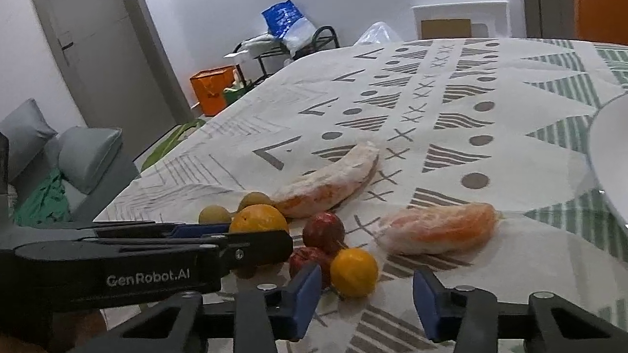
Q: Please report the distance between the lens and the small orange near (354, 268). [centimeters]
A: Estimated at 17.7cm.
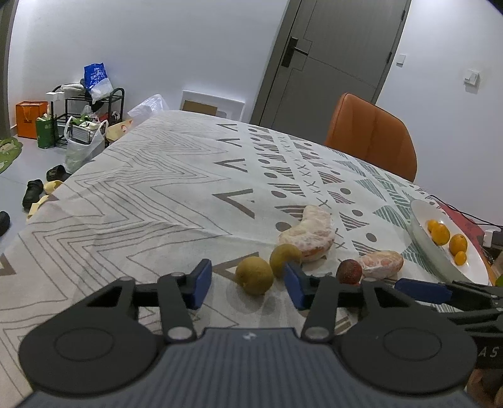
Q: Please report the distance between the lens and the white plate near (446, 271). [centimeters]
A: Estimated at 21.8cm.
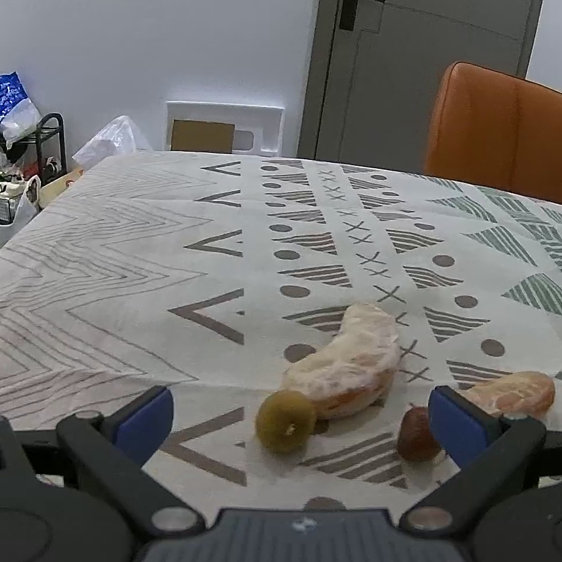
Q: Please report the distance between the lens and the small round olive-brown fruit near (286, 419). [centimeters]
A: Estimated at 17.6cm.
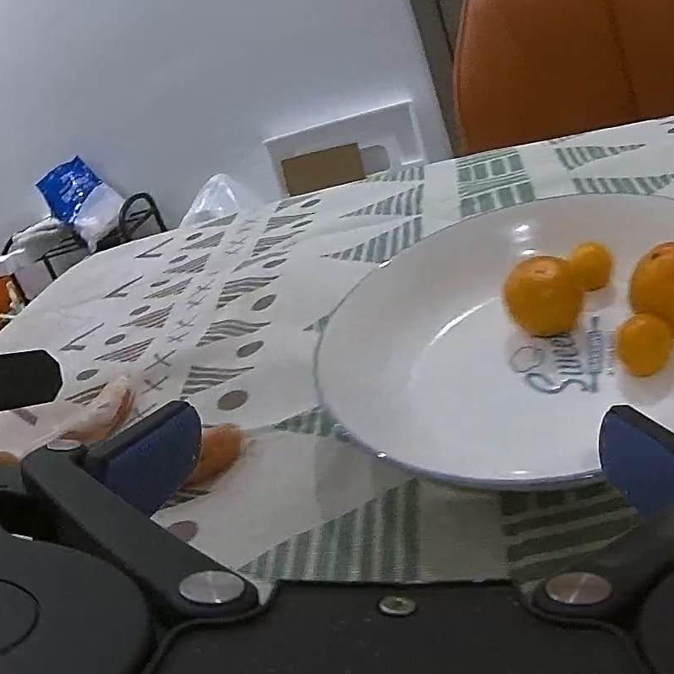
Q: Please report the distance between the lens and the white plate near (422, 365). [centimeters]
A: Estimated at 29.6cm.
